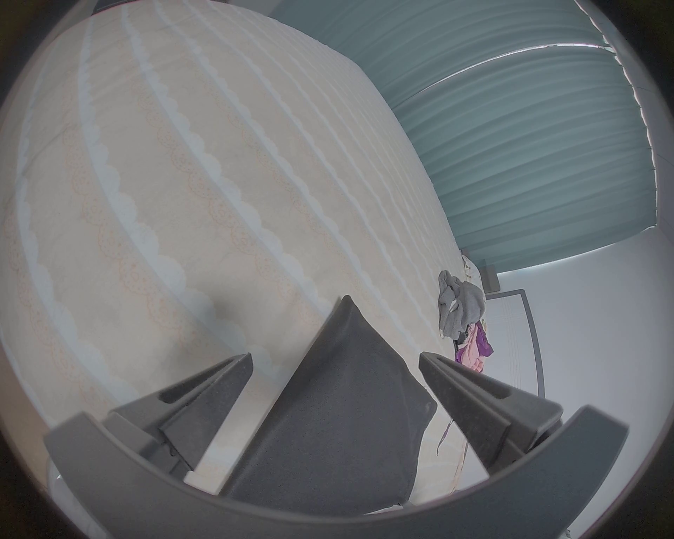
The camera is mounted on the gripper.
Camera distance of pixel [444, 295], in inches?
18.8 in
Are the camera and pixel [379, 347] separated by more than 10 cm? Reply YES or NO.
YES
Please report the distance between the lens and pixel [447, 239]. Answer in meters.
0.850 m
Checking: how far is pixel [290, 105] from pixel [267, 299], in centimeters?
27.3 cm
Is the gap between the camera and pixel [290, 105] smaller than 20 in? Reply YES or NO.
YES
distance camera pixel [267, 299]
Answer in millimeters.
140 mm
